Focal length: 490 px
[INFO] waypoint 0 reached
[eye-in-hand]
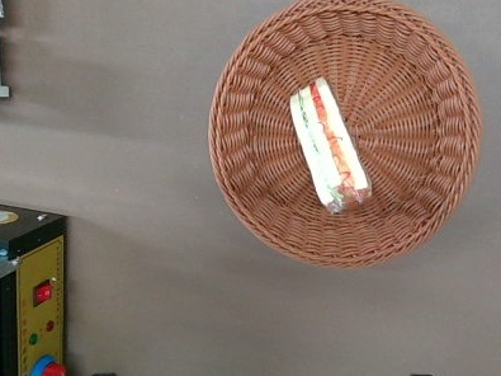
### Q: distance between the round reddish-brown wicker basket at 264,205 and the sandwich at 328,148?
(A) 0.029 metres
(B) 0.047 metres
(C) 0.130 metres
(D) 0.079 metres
C

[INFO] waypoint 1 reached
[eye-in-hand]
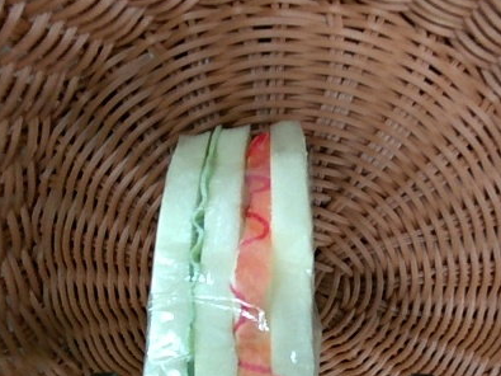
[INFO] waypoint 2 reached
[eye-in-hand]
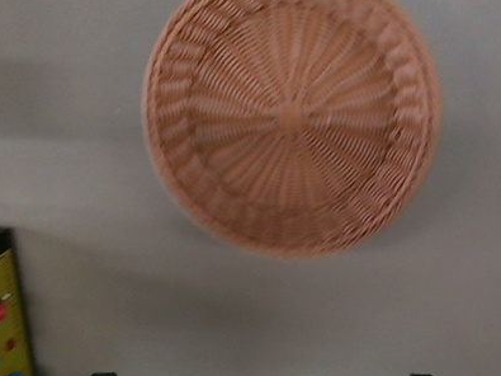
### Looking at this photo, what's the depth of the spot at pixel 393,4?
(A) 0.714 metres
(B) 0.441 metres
B

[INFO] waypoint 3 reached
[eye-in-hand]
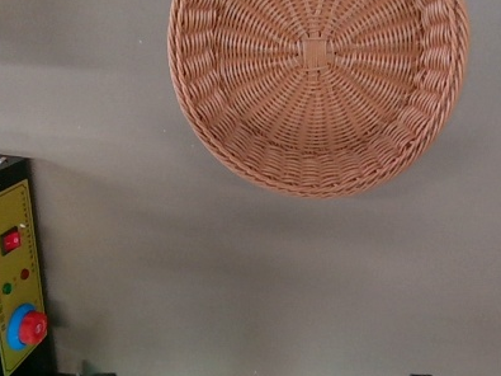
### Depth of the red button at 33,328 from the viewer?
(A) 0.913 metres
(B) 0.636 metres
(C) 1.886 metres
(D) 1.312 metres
B

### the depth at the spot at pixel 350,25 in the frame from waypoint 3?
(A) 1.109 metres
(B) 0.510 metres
B

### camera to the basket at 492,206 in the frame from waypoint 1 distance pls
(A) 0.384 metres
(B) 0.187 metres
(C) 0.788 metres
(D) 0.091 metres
B

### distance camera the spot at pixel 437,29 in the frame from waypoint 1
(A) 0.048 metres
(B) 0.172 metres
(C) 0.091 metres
B

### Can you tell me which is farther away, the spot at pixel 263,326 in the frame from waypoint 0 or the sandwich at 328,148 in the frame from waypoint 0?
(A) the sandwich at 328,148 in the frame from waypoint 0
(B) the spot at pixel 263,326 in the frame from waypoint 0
B

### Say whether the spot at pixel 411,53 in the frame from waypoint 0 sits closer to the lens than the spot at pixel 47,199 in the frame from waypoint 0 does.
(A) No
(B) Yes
B

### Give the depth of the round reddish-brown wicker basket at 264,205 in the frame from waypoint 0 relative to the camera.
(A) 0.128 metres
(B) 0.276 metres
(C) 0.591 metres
C

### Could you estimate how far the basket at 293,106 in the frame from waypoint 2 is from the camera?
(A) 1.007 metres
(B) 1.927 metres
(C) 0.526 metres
C

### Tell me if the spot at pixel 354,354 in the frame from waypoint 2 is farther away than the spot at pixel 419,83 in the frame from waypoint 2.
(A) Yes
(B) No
A

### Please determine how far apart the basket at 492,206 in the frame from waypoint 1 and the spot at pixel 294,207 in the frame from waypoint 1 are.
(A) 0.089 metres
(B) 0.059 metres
A

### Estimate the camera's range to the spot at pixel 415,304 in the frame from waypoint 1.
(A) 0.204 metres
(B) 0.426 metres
A

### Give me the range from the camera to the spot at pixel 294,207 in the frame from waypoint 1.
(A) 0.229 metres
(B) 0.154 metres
B

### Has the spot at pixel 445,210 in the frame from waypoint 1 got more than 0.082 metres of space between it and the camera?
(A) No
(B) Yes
B

